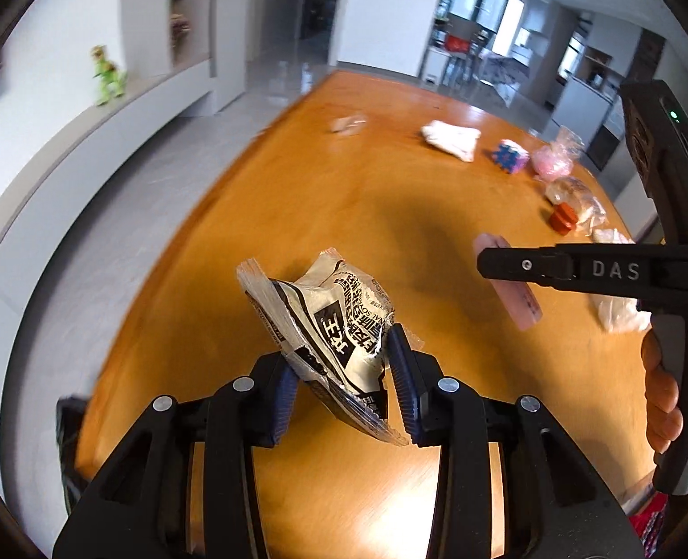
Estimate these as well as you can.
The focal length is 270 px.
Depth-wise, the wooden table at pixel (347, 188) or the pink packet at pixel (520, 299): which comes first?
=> The pink packet
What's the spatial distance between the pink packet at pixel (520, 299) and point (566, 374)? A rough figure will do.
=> 5 inches
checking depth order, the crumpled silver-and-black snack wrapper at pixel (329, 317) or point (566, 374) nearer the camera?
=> The crumpled silver-and-black snack wrapper at pixel (329, 317)
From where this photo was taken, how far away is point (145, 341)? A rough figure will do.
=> 5 inches
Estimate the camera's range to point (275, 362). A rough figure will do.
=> 4 inches
